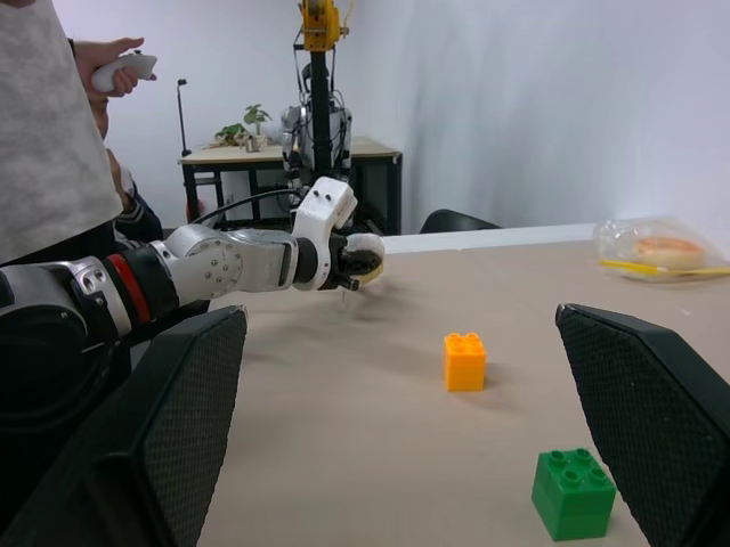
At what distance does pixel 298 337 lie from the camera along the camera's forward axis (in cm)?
47.0

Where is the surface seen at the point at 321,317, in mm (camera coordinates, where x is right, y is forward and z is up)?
(-43, 514, -50)

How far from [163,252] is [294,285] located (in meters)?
0.15

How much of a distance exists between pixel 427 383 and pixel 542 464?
0.458 feet

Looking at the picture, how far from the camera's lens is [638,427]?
73 millimetres

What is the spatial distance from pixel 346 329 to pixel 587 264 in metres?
0.41

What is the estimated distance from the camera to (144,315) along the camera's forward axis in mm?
335

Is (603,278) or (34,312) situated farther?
(603,278)

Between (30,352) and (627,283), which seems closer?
(30,352)

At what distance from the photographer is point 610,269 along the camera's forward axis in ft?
2.12

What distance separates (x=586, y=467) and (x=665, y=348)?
221mm

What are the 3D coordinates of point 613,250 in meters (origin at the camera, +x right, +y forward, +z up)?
(0.370, 0.649, 0.034)

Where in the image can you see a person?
(57,127)

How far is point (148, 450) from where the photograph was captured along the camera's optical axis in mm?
57

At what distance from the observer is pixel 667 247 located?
0.60 metres

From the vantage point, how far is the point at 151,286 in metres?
0.34

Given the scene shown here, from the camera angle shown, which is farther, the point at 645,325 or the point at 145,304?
the point at 145,304

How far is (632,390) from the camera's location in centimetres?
7.4
